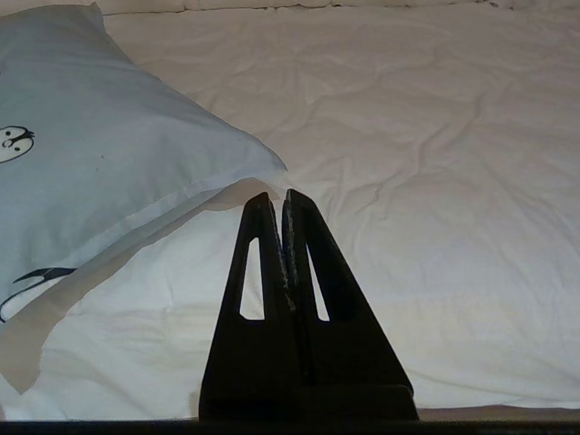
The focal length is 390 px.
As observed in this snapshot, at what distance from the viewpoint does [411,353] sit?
417 millimetres

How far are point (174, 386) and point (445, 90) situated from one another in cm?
68.7

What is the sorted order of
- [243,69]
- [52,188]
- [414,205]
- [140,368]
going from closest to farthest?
1. [52,188]
2. [140,368]
3. [414,205]
4. [243,69]

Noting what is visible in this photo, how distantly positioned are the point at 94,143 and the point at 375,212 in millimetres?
331

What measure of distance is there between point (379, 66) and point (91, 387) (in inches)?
30.40

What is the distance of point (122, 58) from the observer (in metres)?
0.449

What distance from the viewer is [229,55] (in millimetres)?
851

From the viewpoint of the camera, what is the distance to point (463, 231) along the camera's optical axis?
0.488 m

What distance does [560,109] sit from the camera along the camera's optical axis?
28.45 inches

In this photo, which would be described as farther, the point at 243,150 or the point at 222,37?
the point at 222,37

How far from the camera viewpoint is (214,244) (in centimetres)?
43.7

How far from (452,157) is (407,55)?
15.48 inches

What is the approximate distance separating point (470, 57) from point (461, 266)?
61.4 centimetres

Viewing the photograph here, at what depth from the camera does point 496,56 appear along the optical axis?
89.1 centimetres

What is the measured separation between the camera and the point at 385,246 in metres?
0.466

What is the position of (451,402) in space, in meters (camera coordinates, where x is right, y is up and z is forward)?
(0.175, -0.203, 0.443)

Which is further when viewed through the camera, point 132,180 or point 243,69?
point 243,69

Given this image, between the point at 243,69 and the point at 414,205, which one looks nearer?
the point at 414,205

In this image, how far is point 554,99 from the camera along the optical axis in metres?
0.750

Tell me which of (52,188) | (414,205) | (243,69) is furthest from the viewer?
(243,69)

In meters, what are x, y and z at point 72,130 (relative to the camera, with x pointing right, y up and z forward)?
(-0.202, 0.081, 0.345)

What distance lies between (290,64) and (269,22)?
274 mm

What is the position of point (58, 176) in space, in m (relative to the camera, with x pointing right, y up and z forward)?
(-0.206, 0.036, 0.328)
